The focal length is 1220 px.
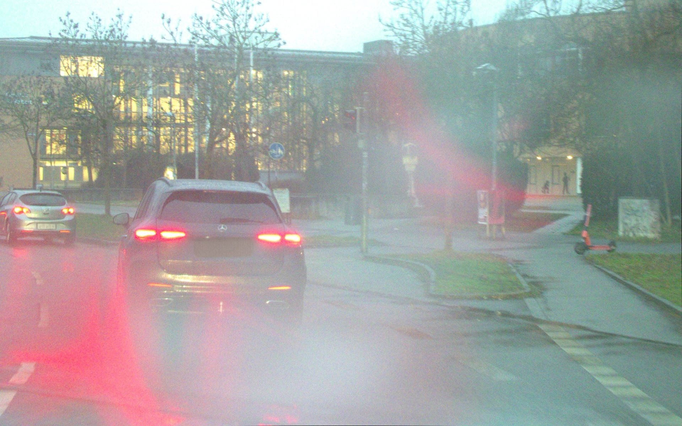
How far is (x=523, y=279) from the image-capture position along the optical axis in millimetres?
19353

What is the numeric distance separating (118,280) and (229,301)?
1.06m

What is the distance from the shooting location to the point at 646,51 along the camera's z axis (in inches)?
1380

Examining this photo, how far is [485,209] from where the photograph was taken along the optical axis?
37629mm

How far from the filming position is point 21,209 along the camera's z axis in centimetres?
3172

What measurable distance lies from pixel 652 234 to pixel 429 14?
25.4 ft

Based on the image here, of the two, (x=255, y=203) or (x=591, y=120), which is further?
(x=591, y=120)

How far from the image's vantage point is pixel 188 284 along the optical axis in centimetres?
1141

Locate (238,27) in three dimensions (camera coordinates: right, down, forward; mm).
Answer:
(-3122, -5629, 37928)

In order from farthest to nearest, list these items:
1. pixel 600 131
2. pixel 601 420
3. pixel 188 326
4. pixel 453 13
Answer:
pixel 600 131 > pixel 453 13 > pixel 188 326 > pixel 601 420

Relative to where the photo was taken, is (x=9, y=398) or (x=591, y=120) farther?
(x=591, y=120)

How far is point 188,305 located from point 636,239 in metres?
19.3

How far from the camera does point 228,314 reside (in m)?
11.4

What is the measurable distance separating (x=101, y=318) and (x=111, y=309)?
137mm

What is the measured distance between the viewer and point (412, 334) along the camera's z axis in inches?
511

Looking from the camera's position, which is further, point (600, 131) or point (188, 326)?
point (600, 131)

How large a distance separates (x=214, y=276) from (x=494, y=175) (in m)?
26.7

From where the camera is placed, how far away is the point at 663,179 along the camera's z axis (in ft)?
125

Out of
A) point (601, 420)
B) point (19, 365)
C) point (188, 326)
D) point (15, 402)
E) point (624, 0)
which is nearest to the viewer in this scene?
point (601, 420)

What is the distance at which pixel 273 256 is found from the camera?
11.6m

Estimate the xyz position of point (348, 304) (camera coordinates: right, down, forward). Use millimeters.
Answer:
(94, 912, 11606)

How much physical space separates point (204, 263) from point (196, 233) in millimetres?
287

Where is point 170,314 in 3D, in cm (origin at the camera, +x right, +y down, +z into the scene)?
(-157, 98, 1138)
